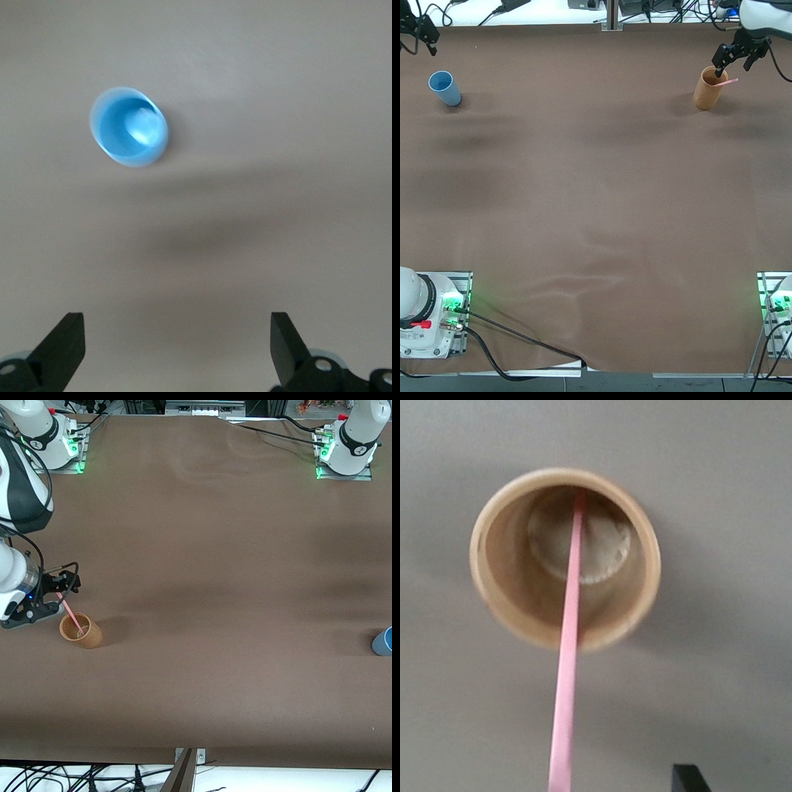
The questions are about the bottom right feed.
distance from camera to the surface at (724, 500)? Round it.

Looks like 0.32 m.

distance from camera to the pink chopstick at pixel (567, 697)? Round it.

Looks like 0.20 m.

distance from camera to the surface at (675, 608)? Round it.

Looks like 0.34 m.

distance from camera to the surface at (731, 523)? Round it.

Looks like 0.33 m.

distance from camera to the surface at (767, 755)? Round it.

Looks like 0.36 m.

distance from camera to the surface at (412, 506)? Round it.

Looks like 0.33 m.

